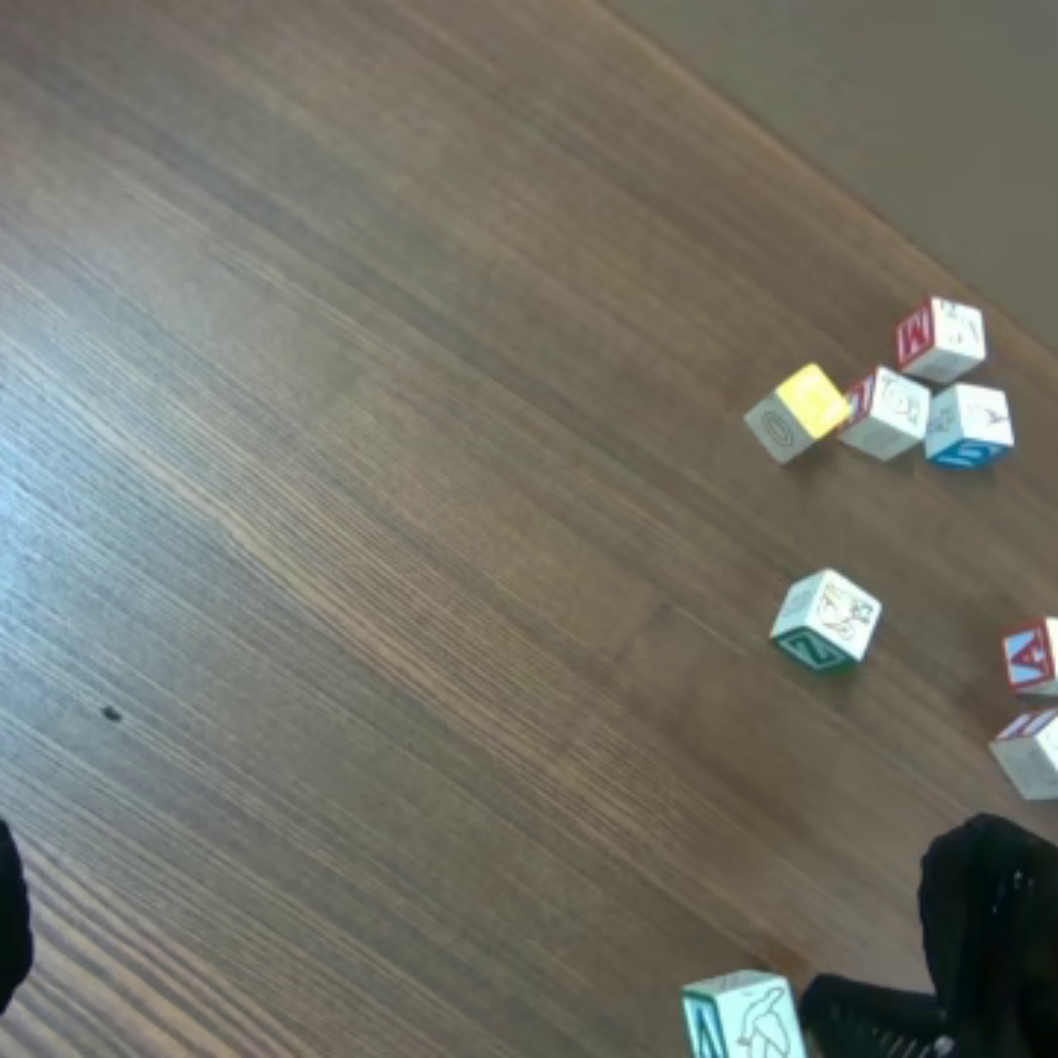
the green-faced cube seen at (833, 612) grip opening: 0.04 metres
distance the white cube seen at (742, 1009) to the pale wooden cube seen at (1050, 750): 0.19 metres
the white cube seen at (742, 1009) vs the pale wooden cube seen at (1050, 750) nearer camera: the white cube
